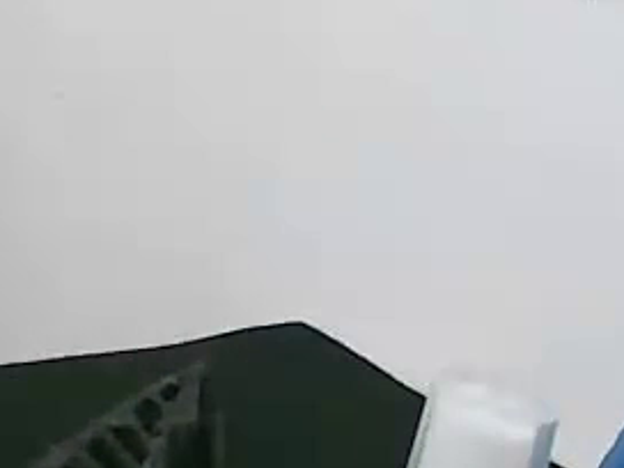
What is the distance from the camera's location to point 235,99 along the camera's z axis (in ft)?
2.349

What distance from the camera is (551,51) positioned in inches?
21.39

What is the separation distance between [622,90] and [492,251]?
115 millimetres

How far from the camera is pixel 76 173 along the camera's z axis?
0.866 metres

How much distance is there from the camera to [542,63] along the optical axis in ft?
1.799

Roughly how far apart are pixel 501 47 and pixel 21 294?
552 mm

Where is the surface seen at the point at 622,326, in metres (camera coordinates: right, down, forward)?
(0.157, 0.047, 0.529)

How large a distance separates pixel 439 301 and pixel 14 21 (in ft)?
1.679

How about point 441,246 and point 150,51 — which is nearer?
point 441,246

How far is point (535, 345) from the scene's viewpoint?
1.843 ft

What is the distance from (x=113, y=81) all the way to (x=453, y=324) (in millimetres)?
366

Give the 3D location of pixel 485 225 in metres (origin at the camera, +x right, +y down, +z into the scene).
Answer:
(0.097, -0.005, 0.580)

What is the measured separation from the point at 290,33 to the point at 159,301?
24.2 cm

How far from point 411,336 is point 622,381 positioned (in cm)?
13.3

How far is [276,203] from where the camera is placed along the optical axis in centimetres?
69.6

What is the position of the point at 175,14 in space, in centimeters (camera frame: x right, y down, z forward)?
(-10.0, -16.0, 75.5)

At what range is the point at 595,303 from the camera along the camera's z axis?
53.8 centimetres

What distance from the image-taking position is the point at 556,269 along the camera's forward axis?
0.552m

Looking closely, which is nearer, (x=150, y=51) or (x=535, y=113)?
(x=535, y=113)

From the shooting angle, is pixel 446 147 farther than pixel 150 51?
No

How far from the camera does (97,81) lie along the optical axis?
83.2cm
